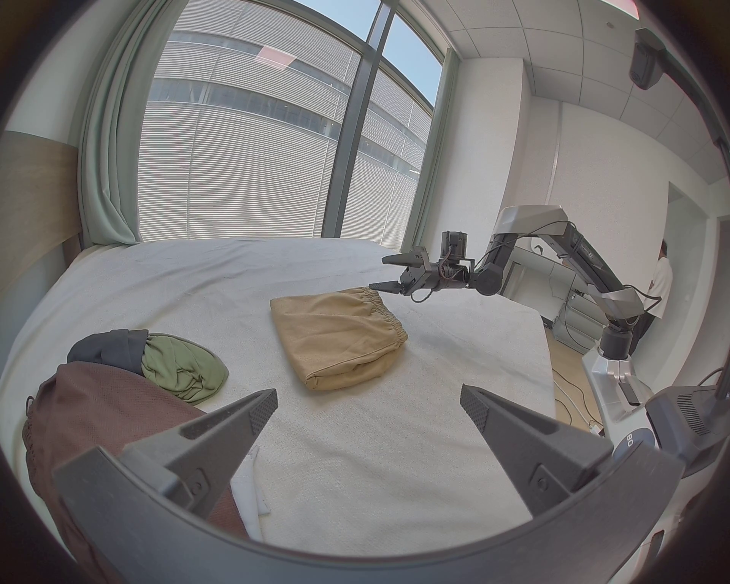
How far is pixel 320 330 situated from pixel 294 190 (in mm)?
1270

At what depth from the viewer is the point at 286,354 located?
0.321m

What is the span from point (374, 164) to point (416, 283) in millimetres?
1563

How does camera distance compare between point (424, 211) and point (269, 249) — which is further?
point (424, 211)

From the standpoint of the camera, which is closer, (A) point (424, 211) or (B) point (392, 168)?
(B) point (392, 168)

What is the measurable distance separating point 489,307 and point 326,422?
0.816m

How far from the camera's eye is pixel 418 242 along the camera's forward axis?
6.863ft

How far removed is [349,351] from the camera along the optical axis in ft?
1.030

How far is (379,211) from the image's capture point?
5.864 feet

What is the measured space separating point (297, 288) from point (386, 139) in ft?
5.444

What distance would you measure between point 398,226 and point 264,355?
1.997 meters

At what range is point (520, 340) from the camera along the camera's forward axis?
1.836 feet

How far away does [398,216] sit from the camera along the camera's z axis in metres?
1.990

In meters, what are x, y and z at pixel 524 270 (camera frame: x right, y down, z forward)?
(1.966, -0.280, 2.018)

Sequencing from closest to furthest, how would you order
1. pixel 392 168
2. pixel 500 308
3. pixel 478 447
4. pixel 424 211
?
pixel 478 447 → pixel 500 308 → pixel 392 168 → pixel 424 211

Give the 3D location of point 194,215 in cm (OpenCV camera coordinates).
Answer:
(-94.8, -42.8, 83.6)

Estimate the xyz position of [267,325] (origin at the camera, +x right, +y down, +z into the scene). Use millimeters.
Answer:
(-198, 66, 376)

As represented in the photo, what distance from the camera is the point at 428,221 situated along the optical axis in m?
2.053

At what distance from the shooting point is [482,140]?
148.9 cm

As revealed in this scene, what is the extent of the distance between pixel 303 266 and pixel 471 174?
1940mm

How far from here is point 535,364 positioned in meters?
0.441

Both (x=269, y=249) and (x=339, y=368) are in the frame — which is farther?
(x=269, y=249)

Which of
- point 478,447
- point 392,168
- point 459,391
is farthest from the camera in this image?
point 392,168
